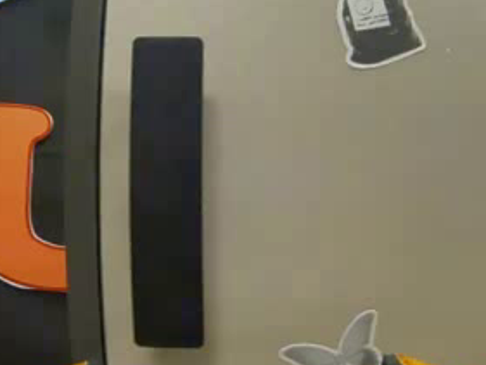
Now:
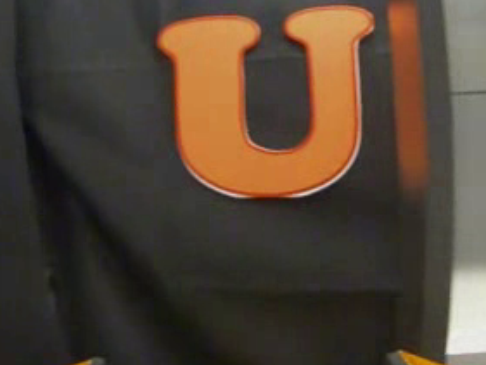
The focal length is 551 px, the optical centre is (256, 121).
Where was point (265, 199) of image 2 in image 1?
[44, 292]
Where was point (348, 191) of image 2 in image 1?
hidden
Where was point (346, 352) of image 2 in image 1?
out of view
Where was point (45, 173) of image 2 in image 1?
out of view
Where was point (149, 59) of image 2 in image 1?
out of view
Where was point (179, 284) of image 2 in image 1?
out of view
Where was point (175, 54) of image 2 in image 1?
out of view
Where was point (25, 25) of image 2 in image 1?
out of view
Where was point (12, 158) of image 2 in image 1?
out of view
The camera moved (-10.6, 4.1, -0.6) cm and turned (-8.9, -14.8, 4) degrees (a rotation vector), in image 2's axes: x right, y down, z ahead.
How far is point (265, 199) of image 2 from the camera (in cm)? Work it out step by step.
Same point in image 1: (44, 292)
Lens distortion: too large to triangulate
Depth by eye ~ 78.0 cm
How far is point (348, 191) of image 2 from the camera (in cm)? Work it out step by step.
Same point in image 1: hidden, so can't triangulate
Depth by eye ~ 74.5 cm
